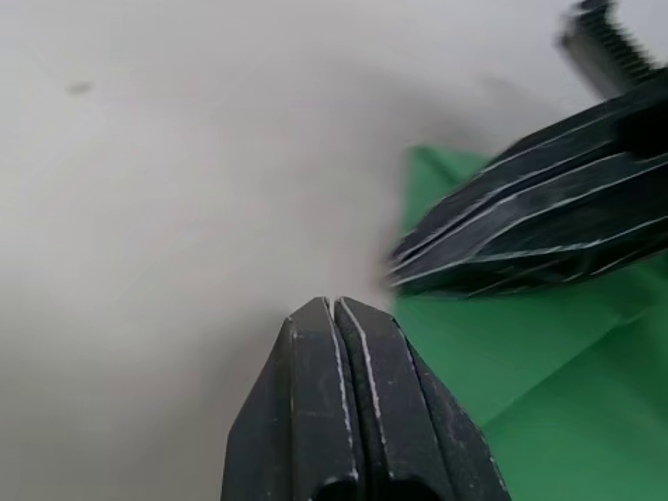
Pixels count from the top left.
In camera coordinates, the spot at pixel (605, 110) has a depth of 13 centimetres.
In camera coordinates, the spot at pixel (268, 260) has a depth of 12 centimetres.
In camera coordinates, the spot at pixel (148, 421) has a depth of 10 centimetres.
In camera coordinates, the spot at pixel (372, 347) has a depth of 7 centimetres.
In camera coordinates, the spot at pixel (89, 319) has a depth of 11 centimetres.
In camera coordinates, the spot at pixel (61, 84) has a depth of 15 centimetres.
